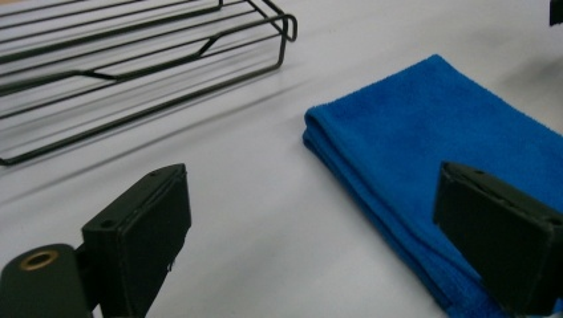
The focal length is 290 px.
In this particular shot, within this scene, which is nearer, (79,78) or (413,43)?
(79,78)

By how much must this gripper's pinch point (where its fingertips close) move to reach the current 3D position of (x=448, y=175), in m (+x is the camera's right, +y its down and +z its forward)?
(0.039, -0.003, -0.030)

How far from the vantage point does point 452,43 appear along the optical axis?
288 millimetres

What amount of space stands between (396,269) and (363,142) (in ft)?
0.252

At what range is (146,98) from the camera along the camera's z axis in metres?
0.211

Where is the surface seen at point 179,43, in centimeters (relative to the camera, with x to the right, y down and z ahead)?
(-9.0, -10.2, 25.2)

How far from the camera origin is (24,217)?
154 millimetres

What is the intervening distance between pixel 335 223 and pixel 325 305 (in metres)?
0.044

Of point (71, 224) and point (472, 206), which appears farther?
point (71, 224)

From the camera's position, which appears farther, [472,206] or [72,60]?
[72,60]

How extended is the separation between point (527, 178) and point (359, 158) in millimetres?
110

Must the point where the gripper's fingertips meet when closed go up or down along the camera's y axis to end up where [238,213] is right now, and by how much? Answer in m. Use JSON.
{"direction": "down", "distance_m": 0.024}

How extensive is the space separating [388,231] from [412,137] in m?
0.072

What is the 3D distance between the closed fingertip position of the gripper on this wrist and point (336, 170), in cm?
6.6

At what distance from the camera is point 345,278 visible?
14.9cm

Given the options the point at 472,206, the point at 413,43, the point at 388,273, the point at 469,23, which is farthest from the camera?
the point at 469,23

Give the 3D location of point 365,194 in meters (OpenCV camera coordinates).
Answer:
(0.048, 0.020, 0.165)

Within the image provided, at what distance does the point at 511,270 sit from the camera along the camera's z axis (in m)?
0.068

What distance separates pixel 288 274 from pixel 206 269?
0.042 m

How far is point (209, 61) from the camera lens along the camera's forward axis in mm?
241

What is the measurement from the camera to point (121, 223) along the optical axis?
0.062m

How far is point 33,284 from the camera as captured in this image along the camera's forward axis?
0.053 meters

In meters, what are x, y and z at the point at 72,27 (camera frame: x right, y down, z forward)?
(-0.186, -0.118, 0.254)

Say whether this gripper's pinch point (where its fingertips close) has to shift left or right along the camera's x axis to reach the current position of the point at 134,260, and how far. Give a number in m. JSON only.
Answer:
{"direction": "left", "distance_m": 0.043}

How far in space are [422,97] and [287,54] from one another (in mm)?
118

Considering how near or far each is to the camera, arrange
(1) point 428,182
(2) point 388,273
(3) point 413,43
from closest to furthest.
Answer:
1. (2) point 388,273
2. (1) point 428,182
3. (3) point 413,43

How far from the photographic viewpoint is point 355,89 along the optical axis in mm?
235
